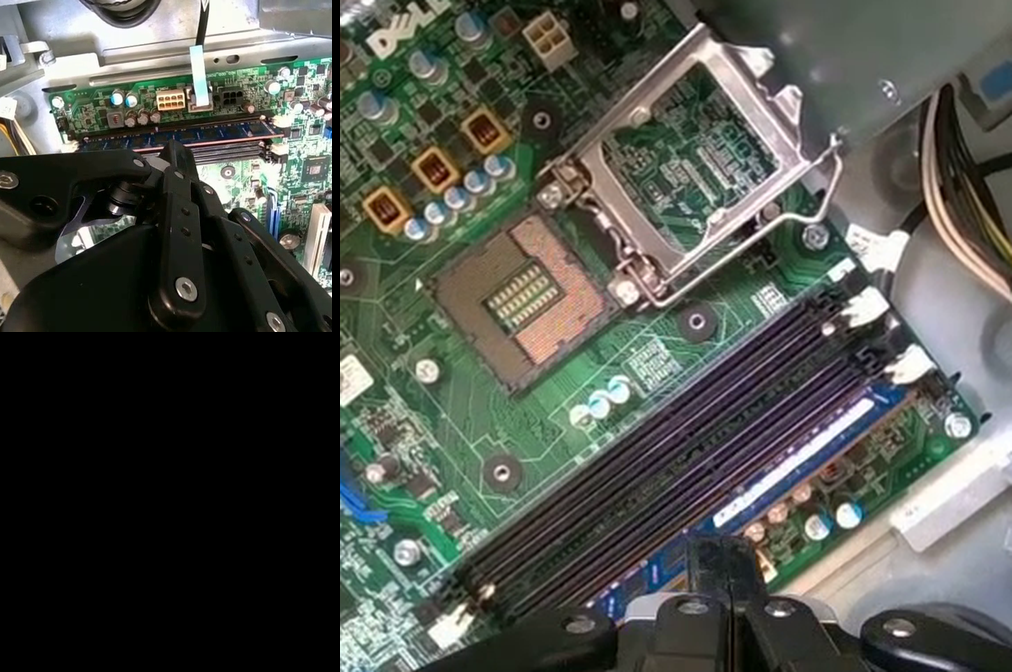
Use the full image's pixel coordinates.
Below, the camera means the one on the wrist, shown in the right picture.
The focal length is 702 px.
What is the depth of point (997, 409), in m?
0.224
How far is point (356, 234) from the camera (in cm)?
20.8
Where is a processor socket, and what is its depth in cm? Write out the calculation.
Location: (521, 290)
Edge pixels: (479, 244), (566, 353)
Apparent size = √((566 - 479)² + (353 - 244)²) = 139 px
Physical size ≈ 4.1 cm
Depth = focal length · physical size / apparent size = 702 · 4.1 / 139 = 20.7 cm
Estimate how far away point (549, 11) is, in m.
0.191
